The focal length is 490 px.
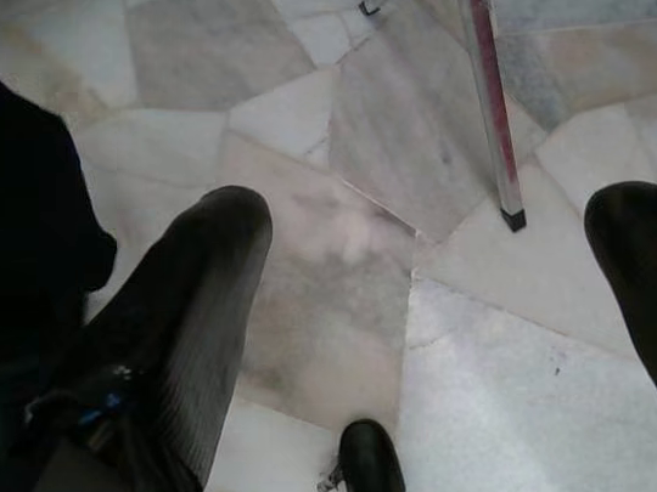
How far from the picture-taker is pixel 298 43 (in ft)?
2.483

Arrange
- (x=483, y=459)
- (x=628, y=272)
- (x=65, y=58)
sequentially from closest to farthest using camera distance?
(x=628, y=272)
(x=483, y=459)
(x=65, y=58)

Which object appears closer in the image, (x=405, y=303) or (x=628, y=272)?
(x=628, y=272)

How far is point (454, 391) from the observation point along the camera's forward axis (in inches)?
24.14

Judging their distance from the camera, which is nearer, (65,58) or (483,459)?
(483,459)

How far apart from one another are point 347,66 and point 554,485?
617mm

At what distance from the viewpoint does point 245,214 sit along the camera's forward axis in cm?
9.3

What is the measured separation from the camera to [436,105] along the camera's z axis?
0.704 m

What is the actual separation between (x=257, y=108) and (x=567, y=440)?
60.3cm

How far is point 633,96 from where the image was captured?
0.677 m

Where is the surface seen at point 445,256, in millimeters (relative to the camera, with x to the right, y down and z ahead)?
(154, 14, 651)

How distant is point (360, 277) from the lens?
0.656m

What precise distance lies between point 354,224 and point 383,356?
0.178 m

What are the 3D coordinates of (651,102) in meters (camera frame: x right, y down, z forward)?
(0.454, -0.202, 0.672)

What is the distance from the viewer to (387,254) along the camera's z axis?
66.0 centimetres

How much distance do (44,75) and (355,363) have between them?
66.8cm

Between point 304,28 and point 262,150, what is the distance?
0.213m

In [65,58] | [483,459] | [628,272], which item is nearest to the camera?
[628,272]

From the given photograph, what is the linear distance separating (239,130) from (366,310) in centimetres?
32.2

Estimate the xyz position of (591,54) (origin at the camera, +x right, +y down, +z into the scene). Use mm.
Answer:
(384, -281, 699)

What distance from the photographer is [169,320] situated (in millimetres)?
64

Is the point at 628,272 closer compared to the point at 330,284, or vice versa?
the point at 628,272

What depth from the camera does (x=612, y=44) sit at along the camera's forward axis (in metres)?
0.700
